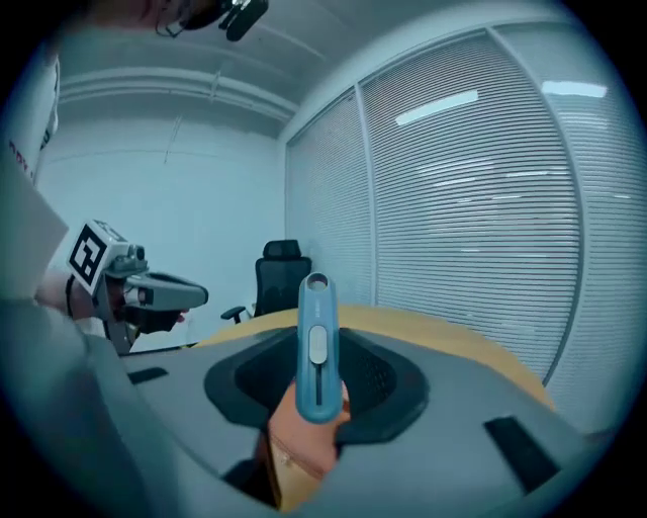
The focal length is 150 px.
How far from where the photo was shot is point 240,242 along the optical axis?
1597 mm

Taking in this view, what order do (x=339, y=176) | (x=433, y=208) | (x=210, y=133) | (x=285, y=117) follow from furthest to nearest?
(x=285, y=117)
(x=210, y=133)
(x=339, y=176)
(x=433, y=208)

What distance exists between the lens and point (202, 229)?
4.391 feet

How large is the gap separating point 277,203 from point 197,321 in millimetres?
1627

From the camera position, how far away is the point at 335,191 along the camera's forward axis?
1.136m

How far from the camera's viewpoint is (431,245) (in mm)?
670

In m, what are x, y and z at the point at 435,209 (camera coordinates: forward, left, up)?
(0.637, -0.551, 0.228)

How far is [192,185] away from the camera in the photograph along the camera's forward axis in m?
1.230

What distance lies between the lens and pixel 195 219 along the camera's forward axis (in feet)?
4.221

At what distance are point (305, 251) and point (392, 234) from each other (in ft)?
2.817

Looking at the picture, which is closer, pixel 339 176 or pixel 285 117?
pixel 339 176

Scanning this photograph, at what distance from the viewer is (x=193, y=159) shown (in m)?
1.192

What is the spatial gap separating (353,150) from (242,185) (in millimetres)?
1306

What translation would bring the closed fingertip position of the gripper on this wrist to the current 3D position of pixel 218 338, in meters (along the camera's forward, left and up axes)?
(0.344, 0.370, -0.244)

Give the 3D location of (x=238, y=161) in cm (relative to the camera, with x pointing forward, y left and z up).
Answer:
(150.6, 100.9, 112.6)

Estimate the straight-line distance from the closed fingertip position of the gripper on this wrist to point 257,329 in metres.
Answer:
0.566

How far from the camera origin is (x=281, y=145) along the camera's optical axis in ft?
5.582

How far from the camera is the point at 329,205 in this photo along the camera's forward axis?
3.927 feet

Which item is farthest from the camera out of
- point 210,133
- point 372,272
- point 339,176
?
point 210,133

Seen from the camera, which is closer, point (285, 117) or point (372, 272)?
point (372, 272)

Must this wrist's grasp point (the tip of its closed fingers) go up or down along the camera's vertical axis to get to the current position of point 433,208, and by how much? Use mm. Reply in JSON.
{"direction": "up", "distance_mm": 288}

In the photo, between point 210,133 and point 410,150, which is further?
point 210,133

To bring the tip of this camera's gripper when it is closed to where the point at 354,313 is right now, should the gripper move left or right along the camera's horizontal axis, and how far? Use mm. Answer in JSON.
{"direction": "right", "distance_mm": 158}

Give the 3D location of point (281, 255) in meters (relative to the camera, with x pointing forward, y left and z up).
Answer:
(1.345, 0.374, 0.007)

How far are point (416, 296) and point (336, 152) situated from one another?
118.7 centimetres

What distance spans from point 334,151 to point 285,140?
97.5cm

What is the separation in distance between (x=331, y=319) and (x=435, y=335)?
0.568 meters
